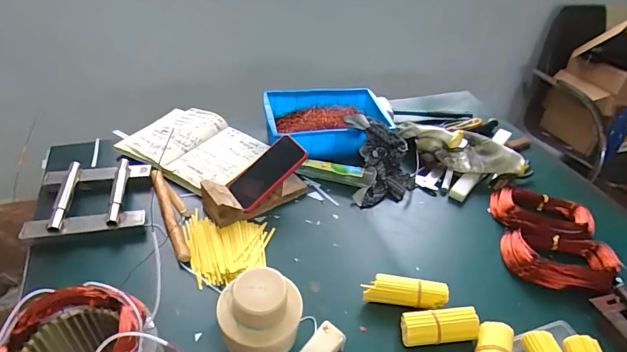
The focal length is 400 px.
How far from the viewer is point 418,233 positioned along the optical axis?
0.81 m

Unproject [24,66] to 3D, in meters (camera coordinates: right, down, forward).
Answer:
(-0.800, -0.304, 1.121)

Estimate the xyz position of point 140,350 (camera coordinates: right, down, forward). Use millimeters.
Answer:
(-182, 183, 423)

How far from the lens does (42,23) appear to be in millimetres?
1049

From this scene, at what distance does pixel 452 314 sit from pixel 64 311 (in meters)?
0.51

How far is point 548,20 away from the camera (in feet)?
5.37

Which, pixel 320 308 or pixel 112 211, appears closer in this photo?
pixel 320 308

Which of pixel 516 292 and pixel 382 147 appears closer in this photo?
pixel 516 292

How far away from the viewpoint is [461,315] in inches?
23.81

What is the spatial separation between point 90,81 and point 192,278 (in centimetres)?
83.4

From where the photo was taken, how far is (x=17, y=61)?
43.80 inches

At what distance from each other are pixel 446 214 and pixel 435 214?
0.082 feet

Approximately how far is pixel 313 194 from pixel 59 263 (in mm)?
476

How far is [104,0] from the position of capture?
1013 millimetres

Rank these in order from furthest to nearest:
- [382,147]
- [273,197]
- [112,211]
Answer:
[382,147] > [273,197] > [112,211]

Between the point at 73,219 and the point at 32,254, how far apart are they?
88mm

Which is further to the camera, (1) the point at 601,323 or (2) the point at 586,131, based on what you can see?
(2) the point at 586,131

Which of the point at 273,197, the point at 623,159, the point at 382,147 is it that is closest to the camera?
the point at 273,197

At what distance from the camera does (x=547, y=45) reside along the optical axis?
171.9cm

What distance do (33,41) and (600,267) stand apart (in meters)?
1.40

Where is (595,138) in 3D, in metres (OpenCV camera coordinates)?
(1.087, -0.145, 1.561)

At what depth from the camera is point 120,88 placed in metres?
1.24

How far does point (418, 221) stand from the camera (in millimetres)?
833
